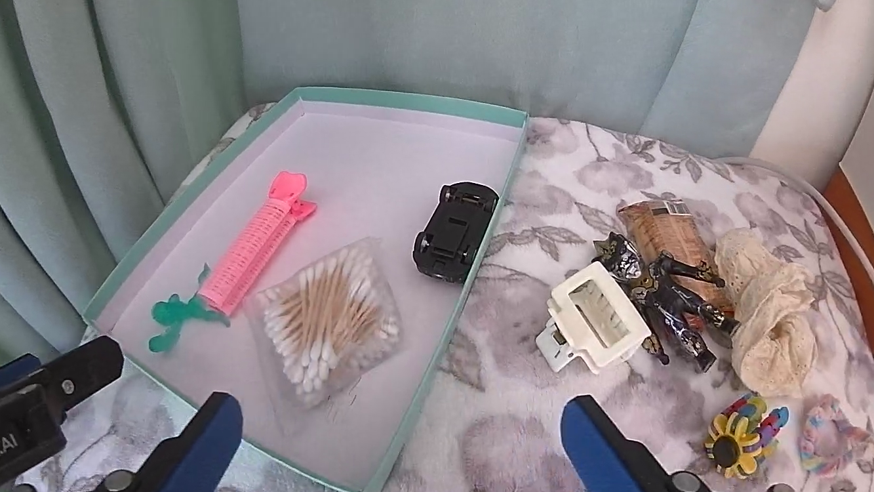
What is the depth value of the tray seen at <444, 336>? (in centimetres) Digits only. 18.1
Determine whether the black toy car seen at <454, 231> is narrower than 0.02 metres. No
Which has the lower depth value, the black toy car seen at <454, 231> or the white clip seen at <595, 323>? white clip
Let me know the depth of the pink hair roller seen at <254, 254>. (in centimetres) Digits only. 23.8
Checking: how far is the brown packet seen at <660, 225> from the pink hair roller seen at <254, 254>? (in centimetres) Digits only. 25.9
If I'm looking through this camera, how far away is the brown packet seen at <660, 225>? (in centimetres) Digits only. 21.8
